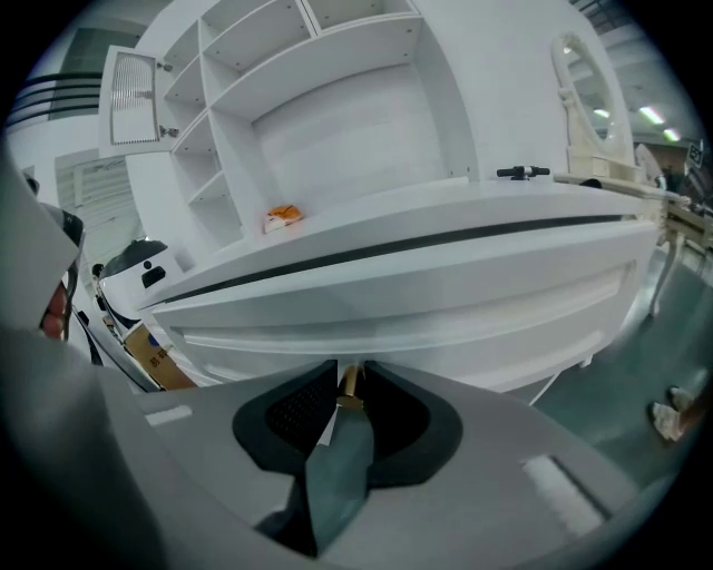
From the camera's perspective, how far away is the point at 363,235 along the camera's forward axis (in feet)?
0.351

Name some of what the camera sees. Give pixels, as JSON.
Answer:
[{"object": "small brass knob", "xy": [348, 382]}, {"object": "shelving", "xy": [313, 101]}]

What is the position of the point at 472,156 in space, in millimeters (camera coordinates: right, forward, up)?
(290, 310, 314)

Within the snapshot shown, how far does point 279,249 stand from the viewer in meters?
0.114

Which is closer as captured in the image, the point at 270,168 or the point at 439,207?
the point at 439,207

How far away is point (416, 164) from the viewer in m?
0.505

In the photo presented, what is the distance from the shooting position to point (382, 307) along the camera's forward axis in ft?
0.312

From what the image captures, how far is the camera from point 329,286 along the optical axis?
96 mm

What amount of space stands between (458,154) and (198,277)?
0.623 metres

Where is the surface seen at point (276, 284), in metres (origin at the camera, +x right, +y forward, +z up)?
(-0.054, 0.109, -0.001)

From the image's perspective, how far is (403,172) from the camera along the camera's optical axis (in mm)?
523

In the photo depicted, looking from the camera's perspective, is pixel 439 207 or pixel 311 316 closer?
pixel 439 207

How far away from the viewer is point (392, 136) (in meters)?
0.476

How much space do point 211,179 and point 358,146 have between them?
0.524m

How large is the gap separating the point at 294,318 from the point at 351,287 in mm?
45

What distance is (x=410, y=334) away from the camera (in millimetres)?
103

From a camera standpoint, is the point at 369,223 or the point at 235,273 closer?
the point at 369,223

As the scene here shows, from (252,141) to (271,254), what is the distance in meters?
0.745
